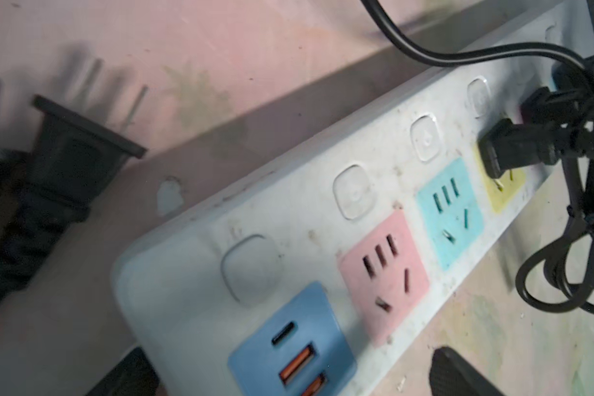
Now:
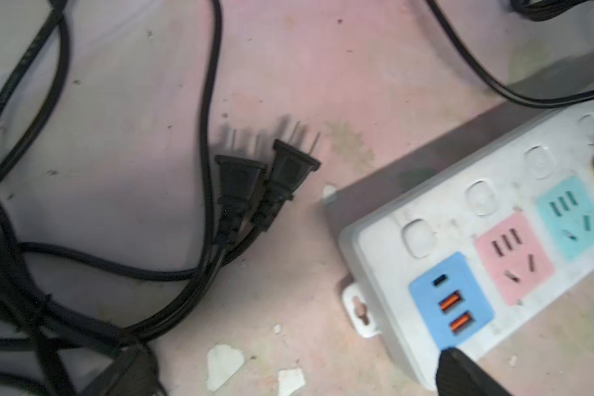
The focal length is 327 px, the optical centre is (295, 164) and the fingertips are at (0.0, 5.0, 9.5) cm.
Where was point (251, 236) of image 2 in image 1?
out of view
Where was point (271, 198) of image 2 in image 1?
[31, 221]
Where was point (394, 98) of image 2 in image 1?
[281, 39]
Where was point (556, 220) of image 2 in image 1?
[437, 218]
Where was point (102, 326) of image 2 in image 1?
out of view
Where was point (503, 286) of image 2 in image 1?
[372, 321]
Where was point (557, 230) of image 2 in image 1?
[437, 231]
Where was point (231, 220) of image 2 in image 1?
out of view
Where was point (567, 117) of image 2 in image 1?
[458, 80]
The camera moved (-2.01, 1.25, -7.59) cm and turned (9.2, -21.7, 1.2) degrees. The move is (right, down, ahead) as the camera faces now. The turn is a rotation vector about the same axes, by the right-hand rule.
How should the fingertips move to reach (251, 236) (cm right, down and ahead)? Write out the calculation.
In image 1: out of view, so can't triangulate
Depth by eye ~ 17.1 cm
Right of the camera ~ -2.3 cm
Down from the camera ~ 3.5 cm
From the fingertips = (right, down, depth) - fingertips = (-2.3, 3.5, 17.1) - (0.0, 5.0, 9.5) = (-2.3, -1.5, 7.6) cm
Would the fingertips close on that exact spot? no
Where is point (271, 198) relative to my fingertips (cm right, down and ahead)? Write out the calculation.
In image 1: (31, 221)
Lens distortion: small
Without the rotation = (31, 221) rotated by (-9.2, 21.7, -1.2) degrees = (190, 265)
Parallax in x = 190 - 271 = -81 px
Pixels from centre = 190 - 295 = -105 px
Depth = (focal length * move right - pixels from centre * move ahead) / parallax = (327 * (-2.01) - (-105) * (-7.59)) / (-81) = (-657.27 - 796.95) / (-81) = -1454.22 / (-81) = 18.0 cm
Right of the camera ~ -1.3 cm
Down from the camera ~ 1.7 cm
From the fingertips = (right, down, depth) - fingertips = (-1.3, 1.7, 18.0) - (0.0, 5.0, 9.5) = (-1.3, -3.3, 8.5) cm
Would the fingertips close on that exact spot? no
